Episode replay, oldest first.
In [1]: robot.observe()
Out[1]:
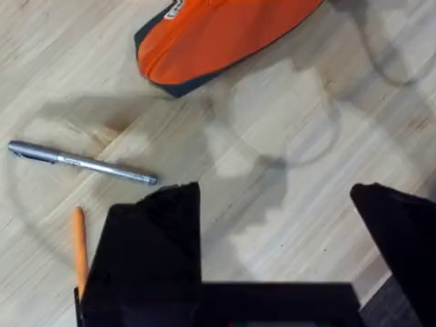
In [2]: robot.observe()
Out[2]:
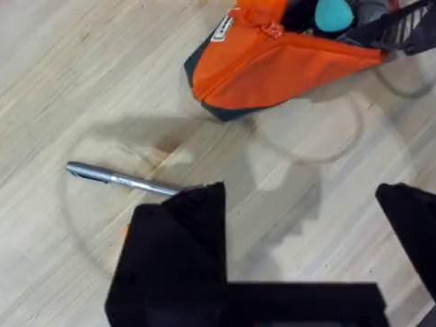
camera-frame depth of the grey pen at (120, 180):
34.2 centimeters.
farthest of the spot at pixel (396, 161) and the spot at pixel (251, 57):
The spot at pixel (396, 161).
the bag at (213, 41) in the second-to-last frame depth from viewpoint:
27.6 centimeters.
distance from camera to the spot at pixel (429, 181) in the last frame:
39.9 centimeters.
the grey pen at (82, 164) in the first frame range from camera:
31.7 centimeters.
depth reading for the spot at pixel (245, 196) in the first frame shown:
37.3 centimeters.
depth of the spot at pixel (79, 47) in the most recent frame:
34.3 centimeters.
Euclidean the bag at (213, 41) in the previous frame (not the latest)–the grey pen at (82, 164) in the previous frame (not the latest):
17.0 centimeters.
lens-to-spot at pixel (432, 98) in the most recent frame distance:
39.8 centimeters.
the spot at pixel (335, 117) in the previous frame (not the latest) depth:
39.6 centimeters.
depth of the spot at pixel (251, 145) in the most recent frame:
36.8 centimeters.
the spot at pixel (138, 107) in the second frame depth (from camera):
35.2 centimeters.
